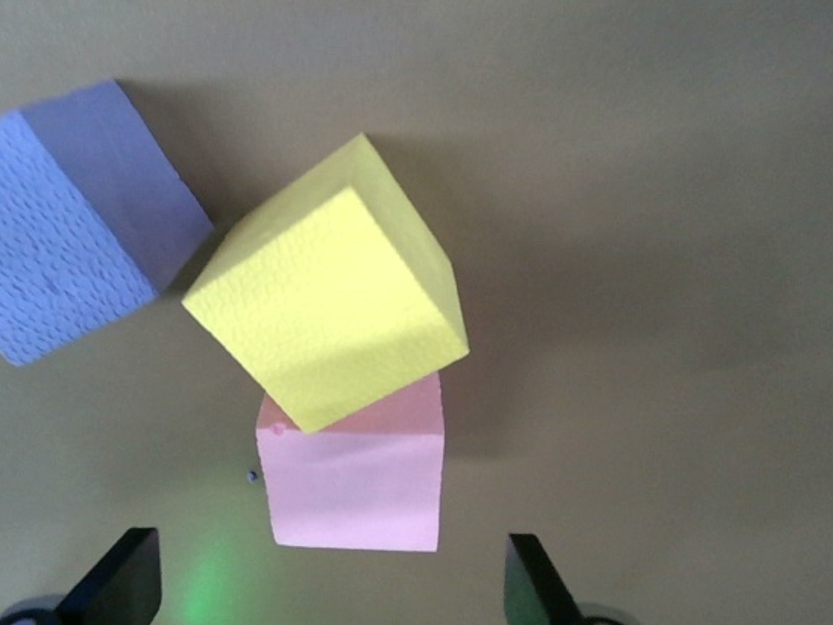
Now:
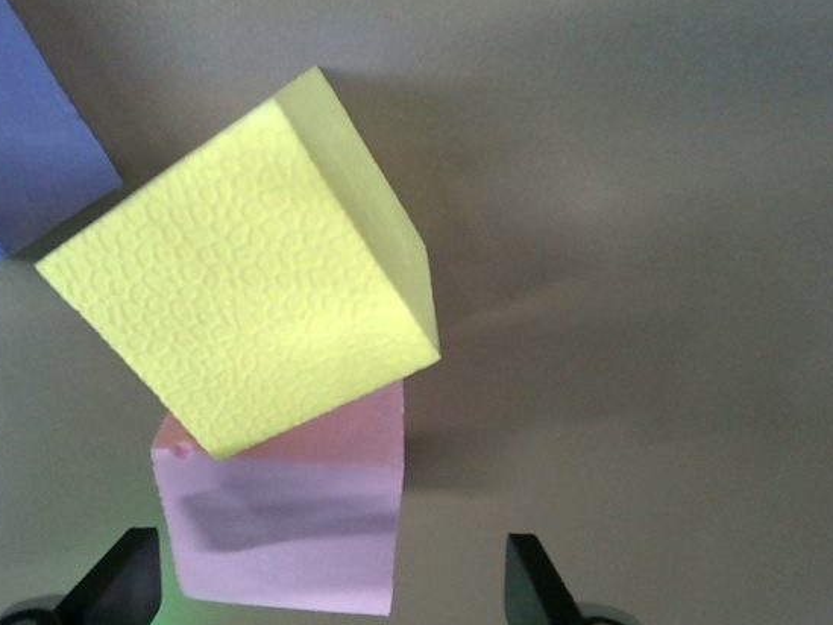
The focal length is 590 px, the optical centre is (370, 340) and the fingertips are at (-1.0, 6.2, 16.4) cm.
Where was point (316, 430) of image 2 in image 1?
[378, 408]
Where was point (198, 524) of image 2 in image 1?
[288, 484]
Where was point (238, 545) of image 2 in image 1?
[319, 500]
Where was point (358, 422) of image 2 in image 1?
[408, 401]
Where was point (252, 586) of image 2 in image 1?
[328, 531]
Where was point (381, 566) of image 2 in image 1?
[429, 512]
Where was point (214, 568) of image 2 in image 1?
[300, 518]
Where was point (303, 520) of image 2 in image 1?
[368, 478]
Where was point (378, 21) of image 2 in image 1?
[406, 96]
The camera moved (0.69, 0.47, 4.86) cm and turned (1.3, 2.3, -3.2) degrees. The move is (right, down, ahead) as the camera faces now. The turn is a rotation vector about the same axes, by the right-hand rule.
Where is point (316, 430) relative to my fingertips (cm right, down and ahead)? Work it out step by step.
Match in image 1: (378, 408)
Lens distortion: small
Without the rotation = (378, 408) rotated by (-1.3, -2.3, 3.2) degrees = (350, 421)
Shift in x = 350 - 316 = 34 px
Pixels from centre = 350 - 370 = -20 px
Depth = (focal length * move right - pixels from centre * move ahead) / shift = (590 * 0.69 - (-20) * 4.86) / 34 = (407.1 - (-97.2)) / 34 = 504.3 / 34 = 14.8 cm
Right of the camera = (x - centre x) * depth / focal length = (316 - 370) * 14.8 / 590 = -1.4 cm
Down from the camera = (y - centre y) * depth / focal length = (430 - 340) * 14.8 / 590 = 2.3 cm
Offset = (right, down, depth) - fingertips = (-1.4, 2.3, 14.8) - (-1.0, 6.2, 16.4) = (-0.4, -3.9, -1.6) cm
Would closing now pinch that exact spot? no
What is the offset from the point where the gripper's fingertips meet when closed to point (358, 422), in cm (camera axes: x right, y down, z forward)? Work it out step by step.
Match in image 1: (408, 401)
Lens distortion: small
Without the rotation = (408, 401) rotated by (-1.3, -2.3, 3.2) degrees = (381, 416)
Shift in x = 381 - 358 = 23 px
Pixels from centre = 381 - 370 = 11 px
Depth = (focal length * move right - pixels from centre * move ahead) / shift = (590 * 0.69 - 11 * 4.86) / 23 = (407.1 - 53.46) / 23 = 353.64 / 23 = 15.4 cm
Right of the camera = (x - centre x) * depth / focal length = (358 - 370) * 15.4 / 590 = -0.3 cm
Down from the camera = (y - centre y) * depth / focal length = (422 - 340) * 15.4 / 590 = 2.1 cm
Offset = (right, down, depth) - fingertips = (-0.3, 2.1, 15.4) - (-1.0, 6.2, 16.4) = (0.7, -4.1, -1.0) cm
Would closing now pinch that exact spot? no
